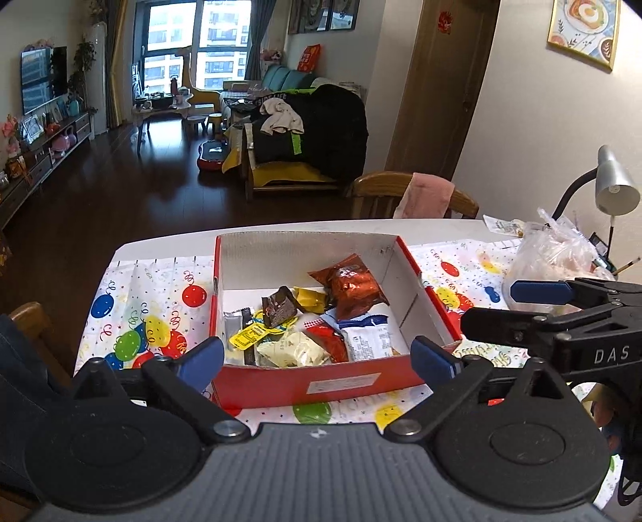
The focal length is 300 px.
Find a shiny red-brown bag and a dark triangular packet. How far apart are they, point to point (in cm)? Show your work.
Shiny red-brown bag: at (353, 287), depth ≈ 39.3 cm
Dark triangular packet: at (279, 307), depth ≈ 39.5 cm
Difference in the image plane ≈ 10.2 cm
Depth difference = 39.5 - 39.3 = 0.2 cm
Total distance = √(difference in the image plane² + depth difference²) = √(10.2² + 0.2²) = 10.2 cm
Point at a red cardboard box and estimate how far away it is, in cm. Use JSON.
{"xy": [321, 384], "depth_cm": 30.1}
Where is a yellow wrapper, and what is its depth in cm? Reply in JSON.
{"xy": [251, 335], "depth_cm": 37.3}
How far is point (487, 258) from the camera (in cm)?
65.0
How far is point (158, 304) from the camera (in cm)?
41.9
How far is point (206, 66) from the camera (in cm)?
364.1
